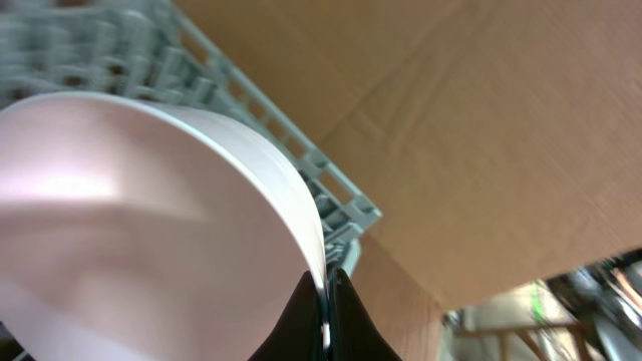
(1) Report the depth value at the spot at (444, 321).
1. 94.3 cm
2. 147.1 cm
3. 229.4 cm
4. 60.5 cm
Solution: 4.
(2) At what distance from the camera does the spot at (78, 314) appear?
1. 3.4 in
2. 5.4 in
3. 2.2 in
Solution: 2.
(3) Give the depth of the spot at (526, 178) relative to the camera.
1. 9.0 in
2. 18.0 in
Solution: 2.
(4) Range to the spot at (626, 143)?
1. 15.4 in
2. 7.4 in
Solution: 1.
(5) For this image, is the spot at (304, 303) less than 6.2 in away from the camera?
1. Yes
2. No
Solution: 1.
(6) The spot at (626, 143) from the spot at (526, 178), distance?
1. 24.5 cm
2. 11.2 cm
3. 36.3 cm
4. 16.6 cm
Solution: 2.
